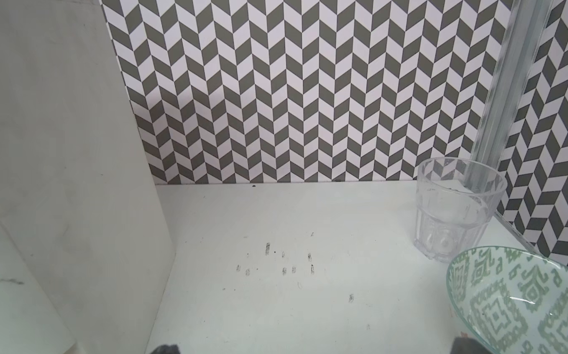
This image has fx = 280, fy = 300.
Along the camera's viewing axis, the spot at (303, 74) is 43.0 cm out.
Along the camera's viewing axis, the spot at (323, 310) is 25.8 cm out.
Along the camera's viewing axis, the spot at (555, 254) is 34.2 cm out.
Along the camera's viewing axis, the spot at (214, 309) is 26.1 cm out.
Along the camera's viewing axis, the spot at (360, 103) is 44.5 cm out.
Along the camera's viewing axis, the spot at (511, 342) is 21.4 cm out.
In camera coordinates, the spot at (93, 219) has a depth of 17.2 cm.
